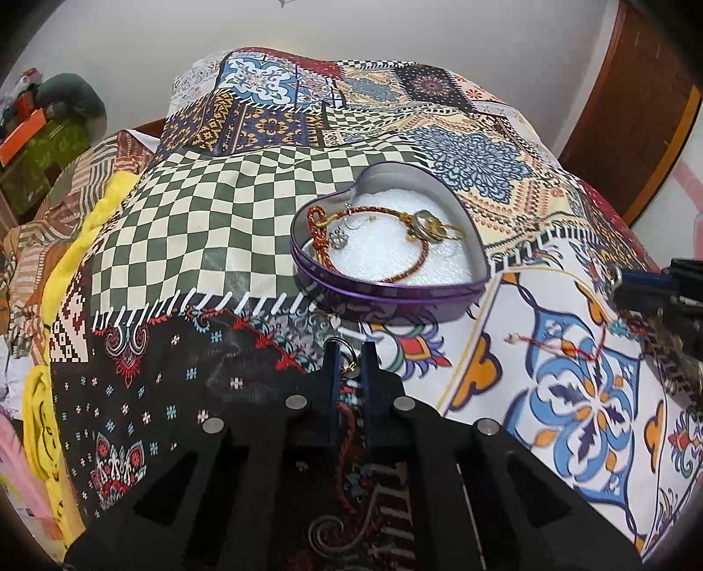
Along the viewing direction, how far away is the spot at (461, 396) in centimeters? I'd estimate 11.0 centimetres.
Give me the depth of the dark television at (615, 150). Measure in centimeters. There isn't a dark television in this view.
